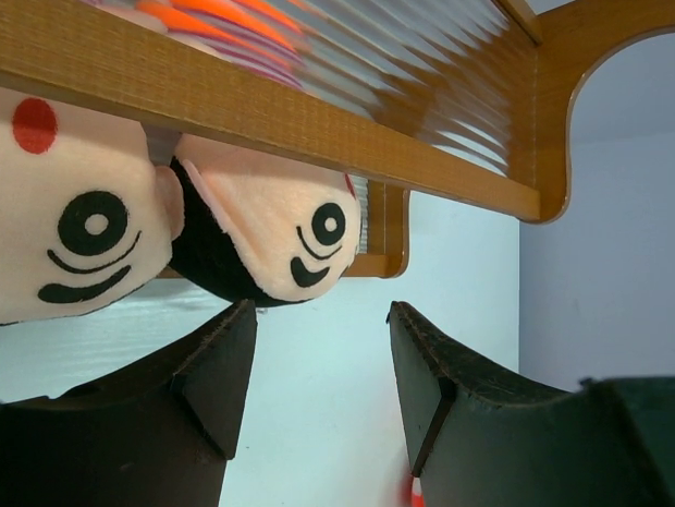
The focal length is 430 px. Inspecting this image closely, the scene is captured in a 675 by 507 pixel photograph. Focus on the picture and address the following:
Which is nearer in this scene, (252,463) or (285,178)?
(285,178)

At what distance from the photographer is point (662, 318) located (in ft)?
1.990

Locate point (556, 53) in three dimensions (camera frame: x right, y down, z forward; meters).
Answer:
(0.154, -0.140, 0.298)

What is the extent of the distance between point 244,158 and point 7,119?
84 millimetres

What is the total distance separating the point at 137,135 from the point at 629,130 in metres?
0.702

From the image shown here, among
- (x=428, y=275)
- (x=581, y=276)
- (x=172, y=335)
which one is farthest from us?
(x=581, y=276)

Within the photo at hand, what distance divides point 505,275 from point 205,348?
24.47 inches

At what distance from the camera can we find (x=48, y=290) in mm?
134

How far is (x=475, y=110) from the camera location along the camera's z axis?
0.844 ft

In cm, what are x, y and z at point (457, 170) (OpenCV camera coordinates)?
(5.9, -4.1, 21.1)

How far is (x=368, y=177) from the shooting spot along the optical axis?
0.549 ft

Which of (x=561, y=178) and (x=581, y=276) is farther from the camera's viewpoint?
(x=581, y=276)

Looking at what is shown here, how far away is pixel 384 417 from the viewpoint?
41.8 centimetres

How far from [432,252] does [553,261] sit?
334 millimetres

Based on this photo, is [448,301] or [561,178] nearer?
[561,178]

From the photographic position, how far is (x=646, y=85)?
49.1 centimetres

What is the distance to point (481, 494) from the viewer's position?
0.211ft

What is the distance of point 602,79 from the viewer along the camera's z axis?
0.482 m

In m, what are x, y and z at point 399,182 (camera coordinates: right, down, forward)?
(0.026, -0.030, 0.179)

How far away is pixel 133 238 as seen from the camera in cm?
14.8

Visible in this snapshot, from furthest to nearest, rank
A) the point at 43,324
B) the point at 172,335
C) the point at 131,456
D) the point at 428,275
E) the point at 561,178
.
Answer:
the point at 428,275 → the point at 561,178 → the point at 172,335 → the point at 43,324 → the point at 131,456

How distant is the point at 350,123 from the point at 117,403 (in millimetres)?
119

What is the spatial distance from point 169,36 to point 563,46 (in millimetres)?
289
